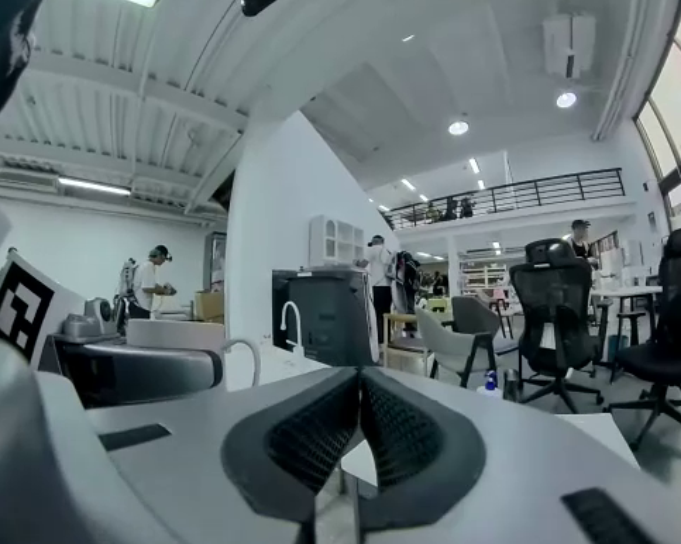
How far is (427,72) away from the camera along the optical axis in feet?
11.376

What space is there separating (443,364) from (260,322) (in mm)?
1231

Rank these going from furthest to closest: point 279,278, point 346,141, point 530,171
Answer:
point 346,141 > point 530,171 > point 279,278

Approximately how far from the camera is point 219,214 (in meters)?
3.797

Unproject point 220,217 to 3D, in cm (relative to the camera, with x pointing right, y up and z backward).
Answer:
(-232.6, 102.6, -380.4)

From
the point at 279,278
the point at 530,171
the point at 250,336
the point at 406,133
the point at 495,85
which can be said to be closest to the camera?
the point at 250,336

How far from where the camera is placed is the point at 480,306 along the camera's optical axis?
4.015 feet

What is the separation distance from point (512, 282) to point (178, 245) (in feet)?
16.476

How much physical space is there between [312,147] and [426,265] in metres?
5.244

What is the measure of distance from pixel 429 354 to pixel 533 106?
6494 mm

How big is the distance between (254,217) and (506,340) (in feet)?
7.108

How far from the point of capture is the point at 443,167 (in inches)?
227.76

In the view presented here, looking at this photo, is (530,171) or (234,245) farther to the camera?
(530,171)

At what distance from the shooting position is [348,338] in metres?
1.408

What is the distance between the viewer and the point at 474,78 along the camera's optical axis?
322.3 centimetres

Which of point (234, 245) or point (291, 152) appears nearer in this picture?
point (234, 245)

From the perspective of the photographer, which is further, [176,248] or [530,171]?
[530,171]

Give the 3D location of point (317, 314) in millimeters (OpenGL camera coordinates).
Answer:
(-158, -297, -1462)

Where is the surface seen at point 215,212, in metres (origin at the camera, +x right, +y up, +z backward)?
(-2.442, 1.135, -3.769)

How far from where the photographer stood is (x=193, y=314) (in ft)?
7.965

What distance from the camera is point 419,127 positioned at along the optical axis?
16.934ft

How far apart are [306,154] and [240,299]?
8.491 feet

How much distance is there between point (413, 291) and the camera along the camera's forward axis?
3730 millimetres
